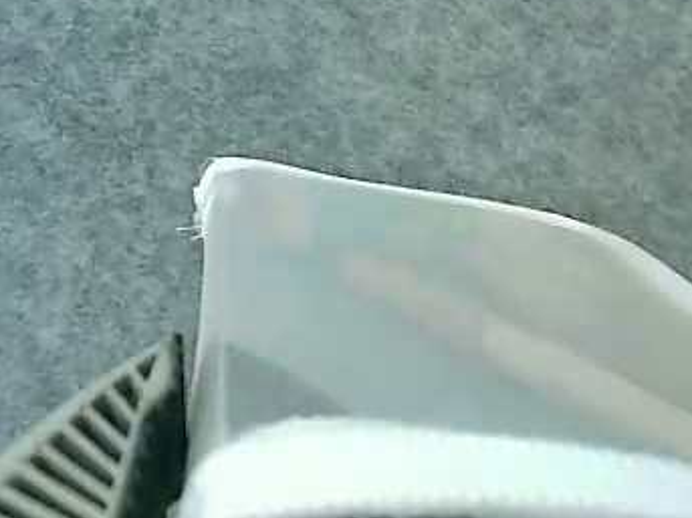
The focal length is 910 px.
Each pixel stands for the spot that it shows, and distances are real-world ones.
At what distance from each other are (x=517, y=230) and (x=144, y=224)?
0.11 m

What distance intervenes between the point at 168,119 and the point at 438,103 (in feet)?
0.28

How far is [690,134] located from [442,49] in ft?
0.27

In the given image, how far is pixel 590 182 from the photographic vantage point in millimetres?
285

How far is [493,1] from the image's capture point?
29.7cm

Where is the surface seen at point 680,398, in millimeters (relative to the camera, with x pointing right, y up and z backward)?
(95, -40, -265)

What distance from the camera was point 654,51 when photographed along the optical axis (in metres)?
0.30

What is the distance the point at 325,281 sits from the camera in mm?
250

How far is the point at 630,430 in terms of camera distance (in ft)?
0.84

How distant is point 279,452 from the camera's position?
104 millimetres

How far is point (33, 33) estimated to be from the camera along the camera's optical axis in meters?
0.28

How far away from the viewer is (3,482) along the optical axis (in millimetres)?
103

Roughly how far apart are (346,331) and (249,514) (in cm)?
14.7

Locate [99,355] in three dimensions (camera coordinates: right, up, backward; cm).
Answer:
(-7.1, -2.8, -25.6)

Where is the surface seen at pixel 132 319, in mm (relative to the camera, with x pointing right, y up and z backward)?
(-62, -18, -260)

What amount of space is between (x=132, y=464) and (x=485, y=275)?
6.81 inches

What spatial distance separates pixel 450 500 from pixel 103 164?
0.20 metres

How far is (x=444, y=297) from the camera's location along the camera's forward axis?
260mm
